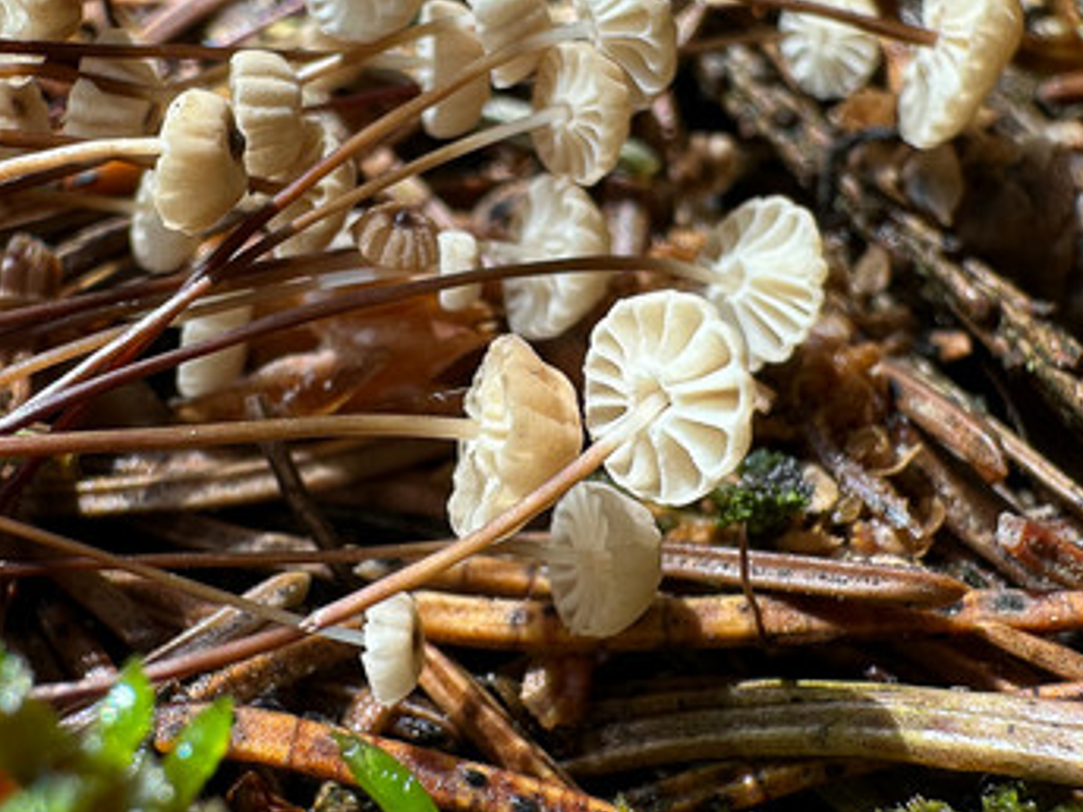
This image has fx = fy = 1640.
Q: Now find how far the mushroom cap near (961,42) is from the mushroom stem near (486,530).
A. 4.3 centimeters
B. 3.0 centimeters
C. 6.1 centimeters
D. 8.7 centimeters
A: B. 3.0 centimeters
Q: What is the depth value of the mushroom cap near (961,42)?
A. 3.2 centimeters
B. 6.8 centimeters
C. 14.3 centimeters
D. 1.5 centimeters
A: B. 6.8 centimeters
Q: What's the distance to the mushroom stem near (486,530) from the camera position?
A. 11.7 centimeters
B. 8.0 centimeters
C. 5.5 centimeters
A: C. 5.5 centimeters
